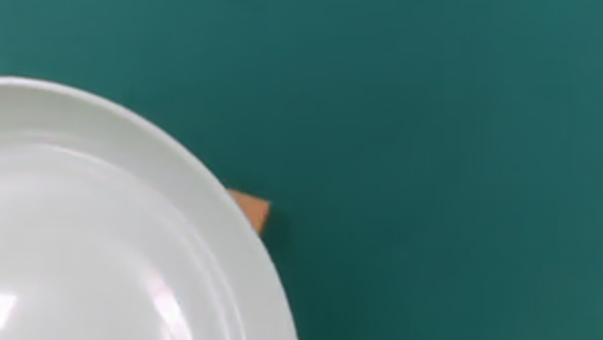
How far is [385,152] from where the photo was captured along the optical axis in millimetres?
424

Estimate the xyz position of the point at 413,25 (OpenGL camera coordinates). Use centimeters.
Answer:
(5.2, 6.6, -41.7)

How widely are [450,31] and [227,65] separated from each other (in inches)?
4.08

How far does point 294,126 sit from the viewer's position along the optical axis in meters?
0.42

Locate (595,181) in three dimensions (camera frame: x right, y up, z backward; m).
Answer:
(0.137, -0.005, -0.425)

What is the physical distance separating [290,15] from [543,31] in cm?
11.6

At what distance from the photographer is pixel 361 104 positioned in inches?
16.58

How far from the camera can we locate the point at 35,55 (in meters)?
0.42

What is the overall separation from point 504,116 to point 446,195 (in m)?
0.05

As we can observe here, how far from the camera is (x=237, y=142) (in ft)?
1.39

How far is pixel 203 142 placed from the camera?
0.42 m

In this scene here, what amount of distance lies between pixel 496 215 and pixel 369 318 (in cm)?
7.7

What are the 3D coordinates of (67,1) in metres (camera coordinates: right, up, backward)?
(-0.106, 0.077, -0.415)

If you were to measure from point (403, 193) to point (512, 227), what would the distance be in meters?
0.05

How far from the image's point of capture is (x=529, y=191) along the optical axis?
426 mm

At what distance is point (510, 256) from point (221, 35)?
170mm

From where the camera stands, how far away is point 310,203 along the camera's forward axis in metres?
0.43

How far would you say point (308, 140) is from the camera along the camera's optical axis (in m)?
0.42
